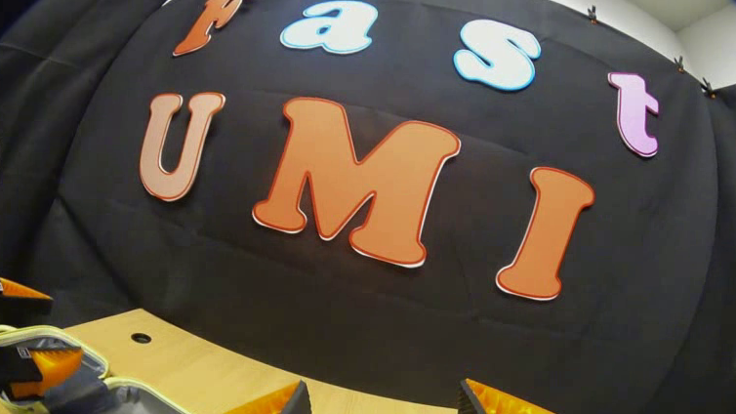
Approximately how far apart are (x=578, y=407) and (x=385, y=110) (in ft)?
3.230

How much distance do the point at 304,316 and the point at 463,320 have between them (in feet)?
1.115

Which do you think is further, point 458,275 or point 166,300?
point 166,300

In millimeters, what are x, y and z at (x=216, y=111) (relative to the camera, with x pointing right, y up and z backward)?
(-356, 265, -652)

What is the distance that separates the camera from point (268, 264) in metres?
0.636

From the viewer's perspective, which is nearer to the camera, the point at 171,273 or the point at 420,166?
the point at 420,166

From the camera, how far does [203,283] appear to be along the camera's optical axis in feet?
2.152

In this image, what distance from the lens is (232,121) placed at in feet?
2.137

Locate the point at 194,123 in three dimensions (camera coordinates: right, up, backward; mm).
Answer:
(-415, 242, -654)

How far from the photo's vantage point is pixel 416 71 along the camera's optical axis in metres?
0.616

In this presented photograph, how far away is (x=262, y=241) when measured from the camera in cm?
63.7

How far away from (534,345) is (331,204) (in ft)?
1.857

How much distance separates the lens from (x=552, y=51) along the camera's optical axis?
57.8 centimetres

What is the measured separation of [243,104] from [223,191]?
23.0 cm

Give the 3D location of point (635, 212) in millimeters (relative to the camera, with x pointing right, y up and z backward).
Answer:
(631, 15, -546)

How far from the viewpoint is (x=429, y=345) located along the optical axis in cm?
59.6

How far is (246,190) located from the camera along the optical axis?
2.105 feet

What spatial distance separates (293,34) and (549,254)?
0.826m

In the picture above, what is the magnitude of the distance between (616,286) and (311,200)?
730 mm

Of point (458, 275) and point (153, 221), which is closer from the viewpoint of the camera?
point (458, 275)

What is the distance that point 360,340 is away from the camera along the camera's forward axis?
24.18 inches
